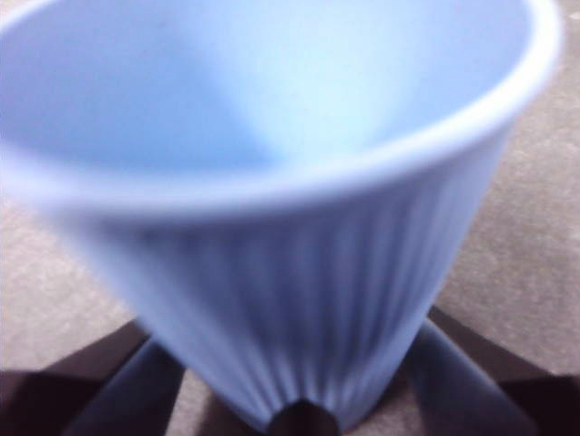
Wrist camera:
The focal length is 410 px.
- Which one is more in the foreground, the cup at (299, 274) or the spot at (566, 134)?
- The cup at (299, 274).
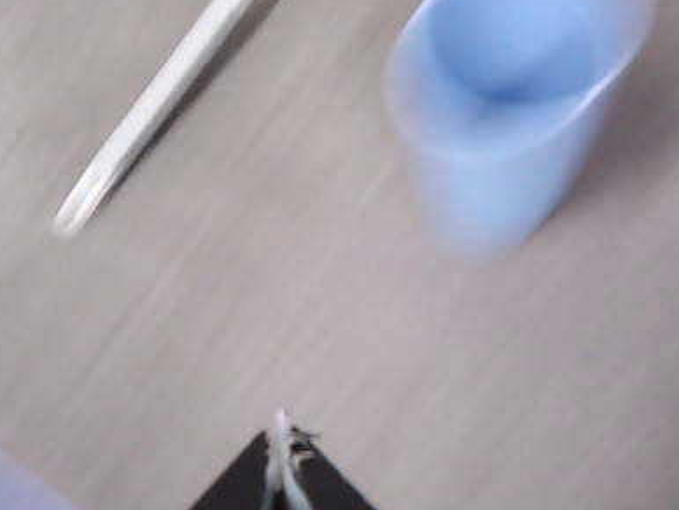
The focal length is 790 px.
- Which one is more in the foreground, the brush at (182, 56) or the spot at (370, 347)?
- The spot at (370, 347).
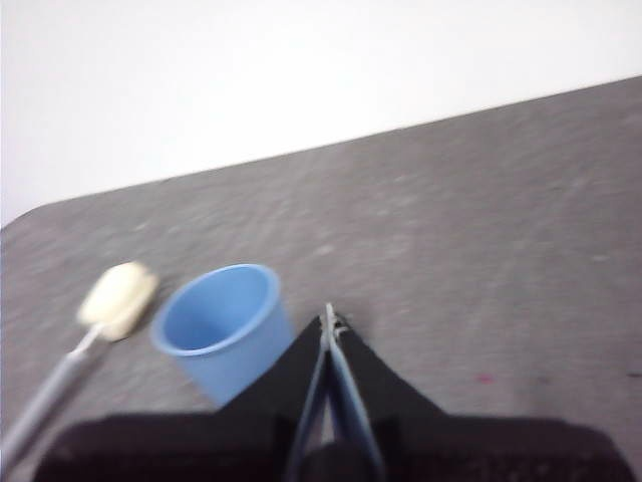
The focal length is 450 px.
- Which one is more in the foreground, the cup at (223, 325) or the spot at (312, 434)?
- The spot at (312, 434).
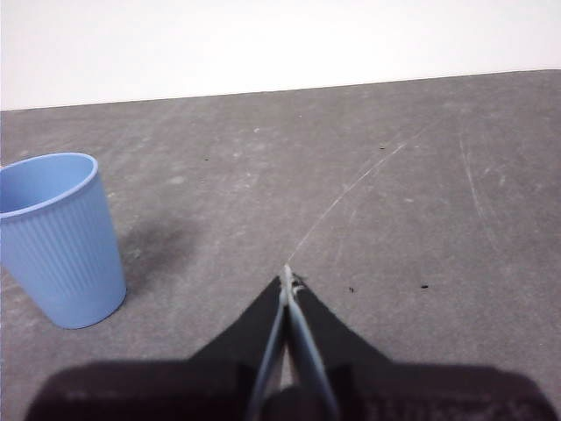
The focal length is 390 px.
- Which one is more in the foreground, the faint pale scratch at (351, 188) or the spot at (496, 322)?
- The spot at (496, 322).
